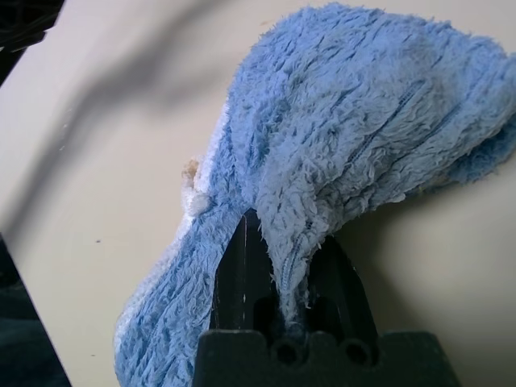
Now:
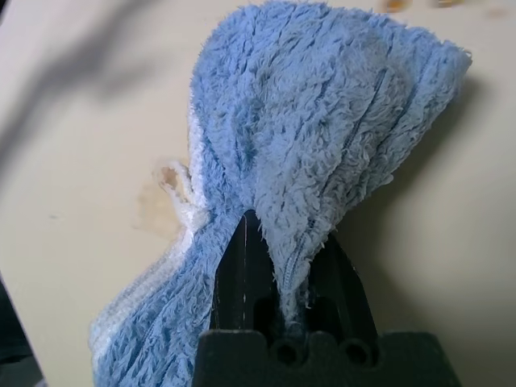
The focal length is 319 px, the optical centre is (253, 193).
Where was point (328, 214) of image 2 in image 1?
moved
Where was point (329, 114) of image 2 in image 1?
moved
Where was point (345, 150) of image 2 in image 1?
moved
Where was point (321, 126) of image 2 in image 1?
moved
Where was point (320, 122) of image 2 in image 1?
moved
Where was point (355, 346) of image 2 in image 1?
on the gripper
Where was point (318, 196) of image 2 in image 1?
moved
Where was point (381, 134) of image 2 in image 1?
moved
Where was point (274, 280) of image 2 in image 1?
on the gripper
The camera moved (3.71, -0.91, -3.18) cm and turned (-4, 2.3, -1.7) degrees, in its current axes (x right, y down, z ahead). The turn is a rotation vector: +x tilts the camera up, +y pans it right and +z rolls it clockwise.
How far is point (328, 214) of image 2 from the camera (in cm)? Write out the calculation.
Match in image 1: it moved, so can't triangulate
Depth ≈ 8.8 cm
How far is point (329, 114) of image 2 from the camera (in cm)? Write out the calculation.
Match in image 1: it moved, so can't triangulate
Depth ≈ 9.8 cm
